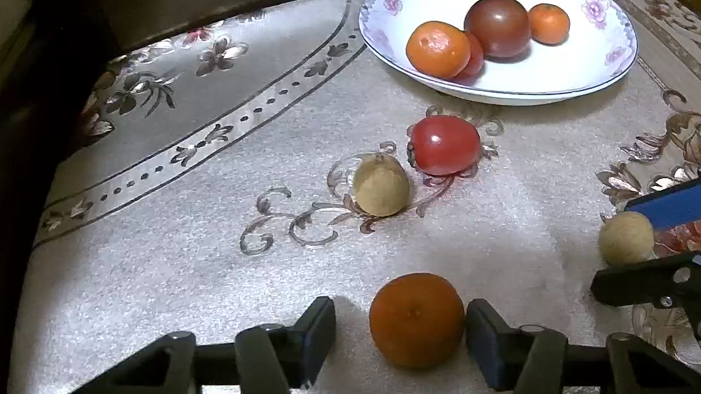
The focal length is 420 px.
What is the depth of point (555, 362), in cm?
8.5
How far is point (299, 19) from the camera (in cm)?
29.4
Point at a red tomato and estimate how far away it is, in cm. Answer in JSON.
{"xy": [445, 145], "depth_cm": 18.9}
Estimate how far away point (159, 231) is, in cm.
19.3
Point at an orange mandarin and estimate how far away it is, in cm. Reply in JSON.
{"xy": [417, 319], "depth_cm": 13.6}
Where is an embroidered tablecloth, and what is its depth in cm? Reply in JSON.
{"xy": [184, 270], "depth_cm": 17.9}
